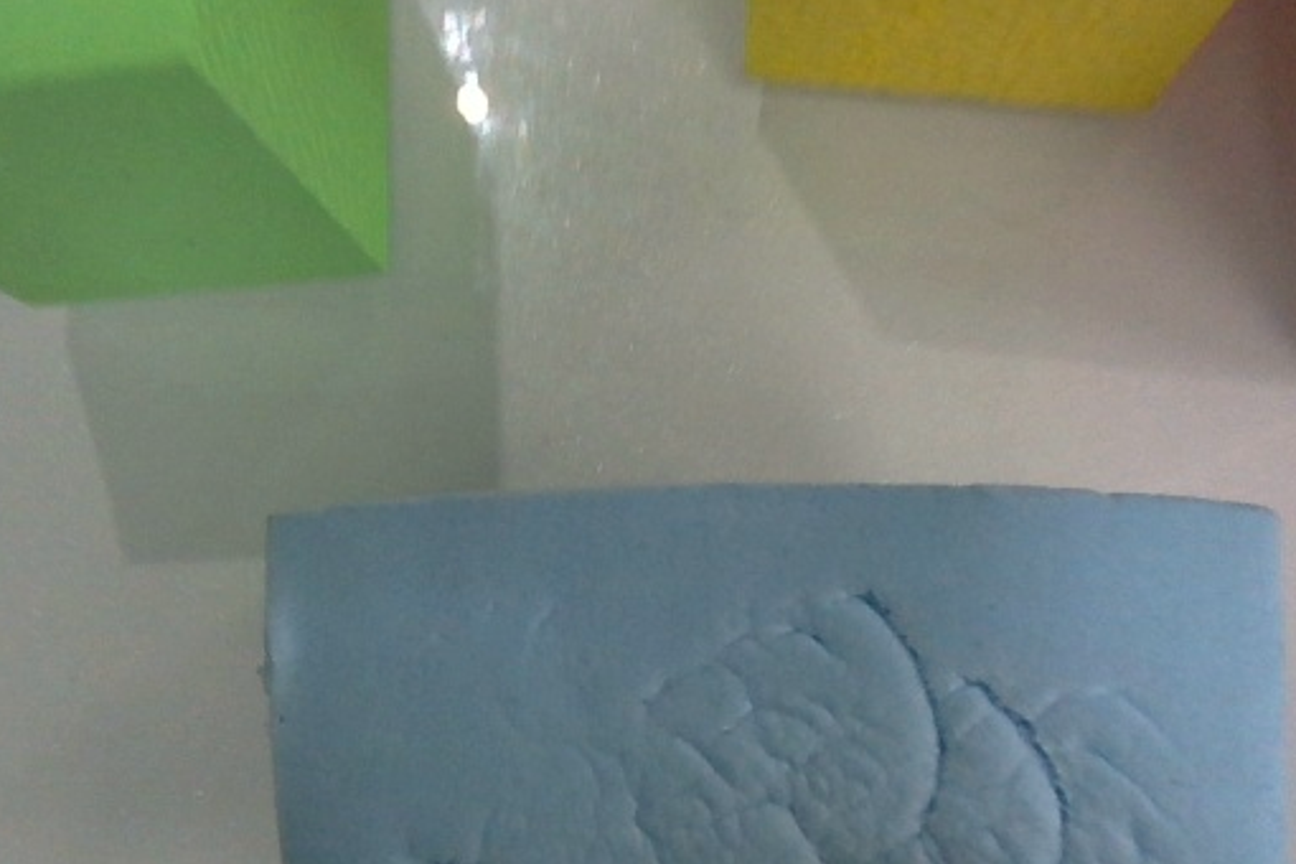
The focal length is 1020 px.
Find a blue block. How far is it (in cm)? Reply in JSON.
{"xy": [773, 768], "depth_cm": 5.8}
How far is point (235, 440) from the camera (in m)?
0.165
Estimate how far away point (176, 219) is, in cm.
13.7
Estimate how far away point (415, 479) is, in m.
0.161
